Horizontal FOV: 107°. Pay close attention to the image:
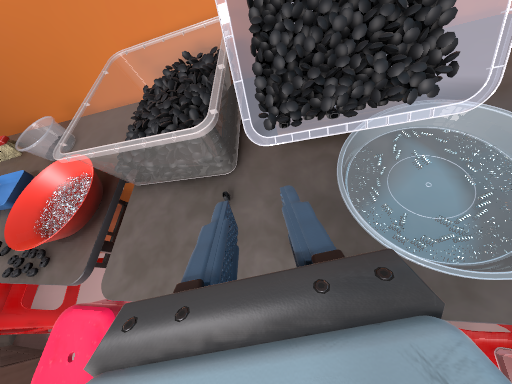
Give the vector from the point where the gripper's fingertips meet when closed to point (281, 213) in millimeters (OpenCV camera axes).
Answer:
(40, 22, 162)

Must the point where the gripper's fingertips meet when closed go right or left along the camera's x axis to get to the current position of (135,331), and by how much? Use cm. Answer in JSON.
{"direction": "left", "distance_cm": 3.8}

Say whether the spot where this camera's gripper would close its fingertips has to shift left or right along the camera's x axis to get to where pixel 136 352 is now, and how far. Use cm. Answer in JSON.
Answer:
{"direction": "left", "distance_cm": 3.4}

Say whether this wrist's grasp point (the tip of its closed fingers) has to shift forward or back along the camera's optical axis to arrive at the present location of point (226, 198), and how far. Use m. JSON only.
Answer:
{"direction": "forward", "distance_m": 0.184}

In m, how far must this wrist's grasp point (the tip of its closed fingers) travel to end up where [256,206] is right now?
0.180

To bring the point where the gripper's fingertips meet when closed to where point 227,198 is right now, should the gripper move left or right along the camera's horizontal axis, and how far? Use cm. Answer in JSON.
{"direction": "left", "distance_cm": 5.2}

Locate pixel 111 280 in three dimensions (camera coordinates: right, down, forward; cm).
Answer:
(-26.2, 16.0, 34.6)

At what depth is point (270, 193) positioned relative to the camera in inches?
13.23

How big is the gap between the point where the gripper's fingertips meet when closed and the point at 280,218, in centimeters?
16.6

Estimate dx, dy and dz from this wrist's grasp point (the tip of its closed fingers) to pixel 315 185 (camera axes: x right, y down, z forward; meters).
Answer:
(0.098, -0.024, 0.167)

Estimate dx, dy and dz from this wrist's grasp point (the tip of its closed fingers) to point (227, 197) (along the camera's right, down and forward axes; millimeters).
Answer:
(-52, -4, 185)

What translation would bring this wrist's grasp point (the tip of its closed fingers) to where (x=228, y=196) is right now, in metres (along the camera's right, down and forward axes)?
(-0.051, -0.005, 0.193)

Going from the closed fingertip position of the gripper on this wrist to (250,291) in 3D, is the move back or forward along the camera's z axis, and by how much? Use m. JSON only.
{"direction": "back", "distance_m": 0.093}

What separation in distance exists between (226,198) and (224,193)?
1.2 cm

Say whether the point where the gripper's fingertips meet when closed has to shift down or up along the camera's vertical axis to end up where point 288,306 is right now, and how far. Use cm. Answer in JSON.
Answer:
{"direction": "down", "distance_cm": 1.8}

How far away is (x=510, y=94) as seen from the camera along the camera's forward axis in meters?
0.298

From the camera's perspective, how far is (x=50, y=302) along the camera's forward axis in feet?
4.165

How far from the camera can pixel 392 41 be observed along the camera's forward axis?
24.8 centimetres

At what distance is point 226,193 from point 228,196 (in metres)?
0.010
